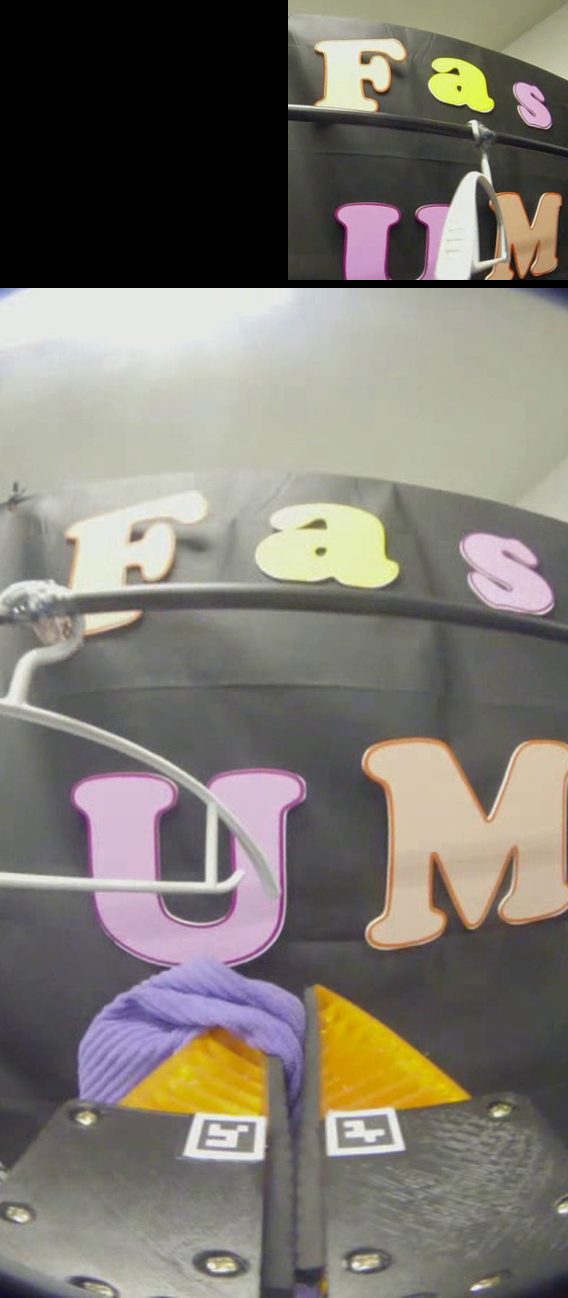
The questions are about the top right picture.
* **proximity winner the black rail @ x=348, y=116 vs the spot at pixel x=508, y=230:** the black rail @ x=348, y=116
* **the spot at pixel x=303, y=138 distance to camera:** 61.4 cm
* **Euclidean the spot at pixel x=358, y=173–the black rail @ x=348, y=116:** 39.4 cm
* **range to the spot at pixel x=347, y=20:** 91.1 cm
